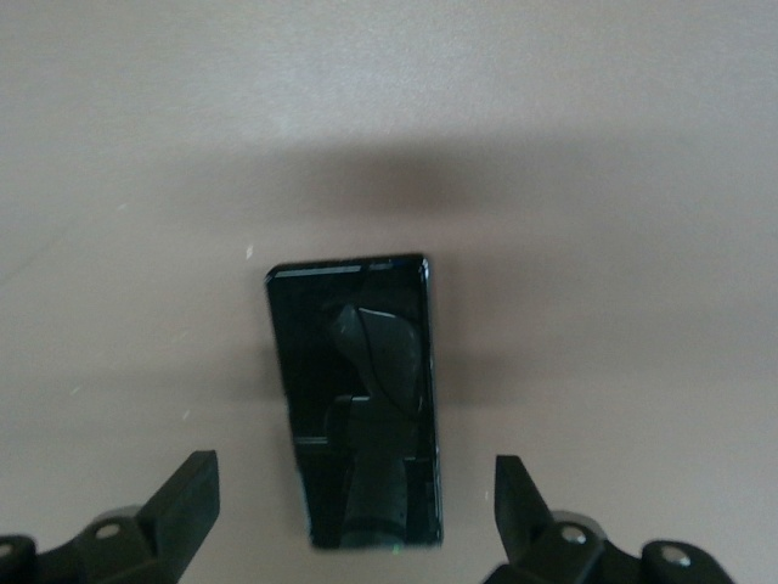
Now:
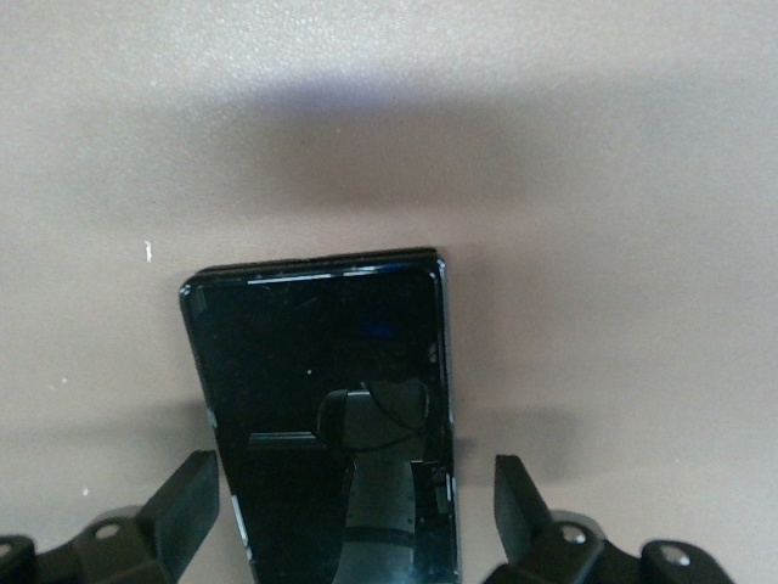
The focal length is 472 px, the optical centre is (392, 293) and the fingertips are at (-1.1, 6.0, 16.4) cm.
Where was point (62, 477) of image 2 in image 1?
[170, 404]
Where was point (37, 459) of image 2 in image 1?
[156, 389]
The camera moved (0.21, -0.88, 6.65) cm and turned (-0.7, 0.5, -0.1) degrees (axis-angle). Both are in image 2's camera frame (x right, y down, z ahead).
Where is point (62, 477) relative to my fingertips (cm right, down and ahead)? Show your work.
Match in image 1: (170, 404)
Lens distortion: small
With the camera's turn undone = (170, 404) rotated by (0.7, -0.5, 0.1) degrees = (165, 398)
Parallax in x = 165 - 62 = 103 px
Pixels from centre = 165 - 392 = -227 px
Depth = (focal length * move right - pixels from centre * move ahead) / parallax = (472 * 0.21 - (-227) * 6.65) / 103 = (99.12 - (-1509.55)) / 103 = 1608.67 / 103 = 15.6 cm
Right of the camera = (x - centre x) * depth / focal length = (62 - 392) * 15.6 / 472 = -10.9 cm
Down from the camera = (y - centre y) * depth / focal length = (477 - 293) * 15.6 / 472 = 6.1 cm
Offset = (right, down, depth) - fingertips = (-10.9, 6.1, 15.6) - (-1.1, 6.0, 16.4) = (-9.8, 0.1, -0.8) cm
Would closing now pinch that exact spot? no
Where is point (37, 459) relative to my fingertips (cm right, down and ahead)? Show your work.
Match in image 1: (156, 389)
Lens distortion: small
With the camera's turn undone = (156, 389) rotated by (0.7, -0.5, 0.1) degrees = (151, 383)
Parallax in x = 151 - 37 = 114 px
Pixels from centre = 151 - 392 = -241 px
Depth = (focal length * move right - pixels from centre * move ahead) / parallax = (472 * 0.21 - (-241) * 6.65) / 114 = (99.12 - (-1602.65)) / 114 = 1701.77 / 114 = 14.9 cm
Right of the camera: about -11.4 cm
Down from the camera: about 5.3 cm
Offset = (right, down, depth) - fingertips = (-11.4, 5.3, 14.9) - (-1.1, 6.0, 16.4) = (-10.3, -0.7, -1.5) cm
Would closing now pinch that exact spot? no
